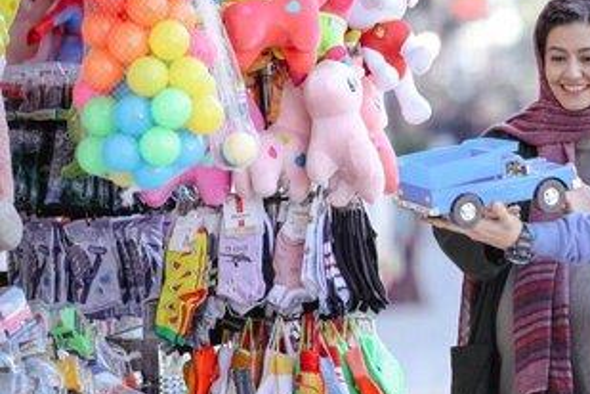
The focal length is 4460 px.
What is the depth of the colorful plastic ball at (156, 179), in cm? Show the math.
Edge pixels: (134, 176), (172, 176)
Actual size ≈ 8.5 cm
Size in the image = 172 - 134 = 38 px
Distance = focal length · actual size / size in the image = 4460 · 8.5 / 38 = 997.6 cm
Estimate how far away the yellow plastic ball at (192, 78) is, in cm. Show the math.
Edge pixels: (168, 80), (214, 80)
Actual size ≈ 10.3 cm
Size in the image = 214 - 168 = 46 px
Distance = focal length · actual size / size in the image = 4460 · 10.3 / 46 = 998.7 cm
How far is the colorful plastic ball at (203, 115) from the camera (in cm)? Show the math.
Edge pixels: (206, 95), (206, 135)
Actual size ≈ 9.1 cm
Size in the image = 135 - 95 = 40 px
Distance = focal length · actual size / size in the image = 4460 · 9.1 / 40 = 1014.6 cm
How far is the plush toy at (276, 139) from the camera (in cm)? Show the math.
Edge pixels: (298, 88), (239, 192)
Actual size ≈ 30.1 cm
Size in the image = √((298 - 239)² + (192 - 88)²) = 120 px
Distance = focal length · actual size / size in the image = 4460 · 30.1 / 120 = 1118.7 cm
